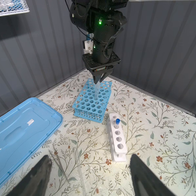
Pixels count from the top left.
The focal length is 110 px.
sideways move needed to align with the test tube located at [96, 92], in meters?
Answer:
0.032 meters to the right
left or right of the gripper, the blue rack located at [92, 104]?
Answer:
right
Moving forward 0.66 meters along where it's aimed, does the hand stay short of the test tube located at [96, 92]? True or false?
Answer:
false
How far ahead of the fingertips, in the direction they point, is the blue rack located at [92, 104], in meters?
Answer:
0.334 meters
